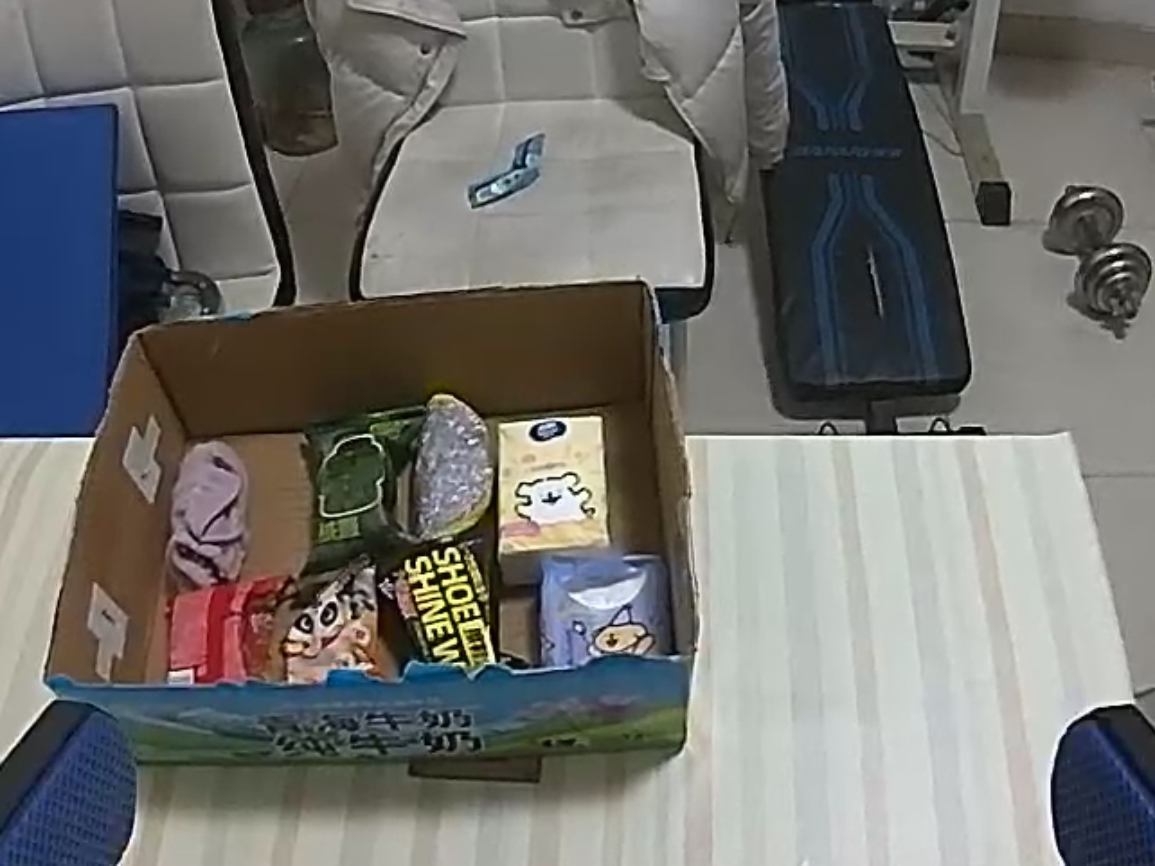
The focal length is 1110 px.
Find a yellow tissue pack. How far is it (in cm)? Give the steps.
Position in the image: (551, 488)
Edge pixels: (499, 502), (607, 495)
Size in the image = sqrt((607 - 499)^2 + (502 - 495)^2) = 108 px
Physical size ≈ 6.1 cm
Depth = focal length * physical size / size in the image = 1110 * 6.1 / 108 = 62.7 cm
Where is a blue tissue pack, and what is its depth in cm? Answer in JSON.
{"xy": [603, 609], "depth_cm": 58.6}
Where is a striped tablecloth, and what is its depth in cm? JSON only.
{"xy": [871, 614], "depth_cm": 61.8}
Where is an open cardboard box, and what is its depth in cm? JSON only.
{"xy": [96, 541], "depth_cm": 57.8}
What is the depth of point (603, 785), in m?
0.562
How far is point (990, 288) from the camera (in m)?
1.770
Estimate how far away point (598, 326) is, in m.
0.668
